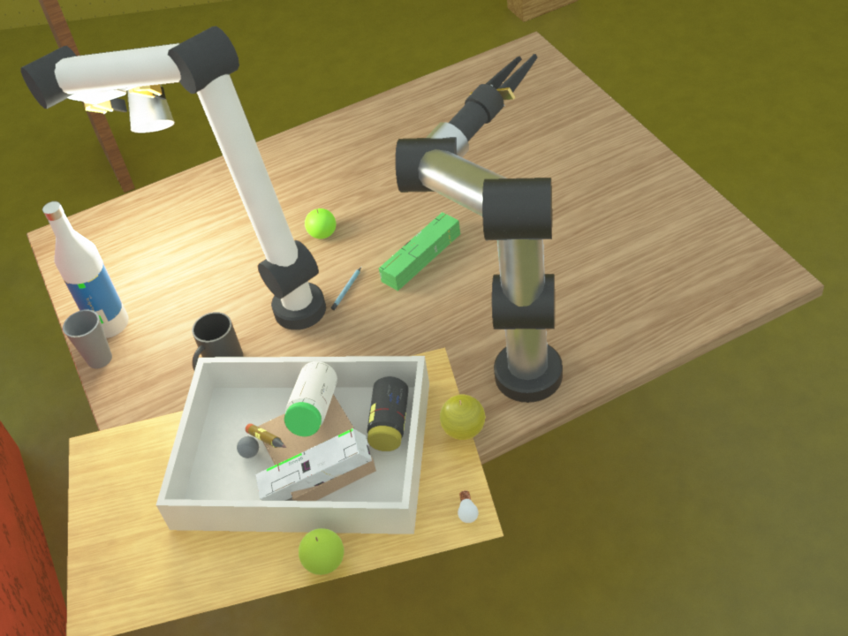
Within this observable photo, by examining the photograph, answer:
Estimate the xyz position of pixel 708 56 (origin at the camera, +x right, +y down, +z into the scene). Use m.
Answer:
(0.915, -0.838, 3.411)

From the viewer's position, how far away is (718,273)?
1960 millimetres

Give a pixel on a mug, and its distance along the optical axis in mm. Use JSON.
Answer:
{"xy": [212, 332], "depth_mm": 1946}

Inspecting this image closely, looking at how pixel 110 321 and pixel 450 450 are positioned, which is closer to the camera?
pixel 450 450

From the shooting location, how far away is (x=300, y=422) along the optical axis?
5.577 feet

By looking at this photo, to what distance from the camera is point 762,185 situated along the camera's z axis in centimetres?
298.5

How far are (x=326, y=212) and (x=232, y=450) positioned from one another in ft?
1.800

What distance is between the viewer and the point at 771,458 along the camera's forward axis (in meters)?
2.391

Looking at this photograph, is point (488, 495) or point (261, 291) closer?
point (488, 495)

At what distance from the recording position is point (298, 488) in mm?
1693

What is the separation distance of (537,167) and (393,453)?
2.486ft

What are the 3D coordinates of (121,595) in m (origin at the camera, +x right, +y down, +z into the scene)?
(-0.470, 0.431, 1.649)

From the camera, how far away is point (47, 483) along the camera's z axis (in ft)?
8.433

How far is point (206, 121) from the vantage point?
3.482 meters

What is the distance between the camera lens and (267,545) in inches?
66.15

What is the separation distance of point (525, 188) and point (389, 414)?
0.462 meters

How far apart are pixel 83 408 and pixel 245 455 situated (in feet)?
3.622

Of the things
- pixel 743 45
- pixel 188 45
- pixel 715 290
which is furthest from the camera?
pixel 743 45
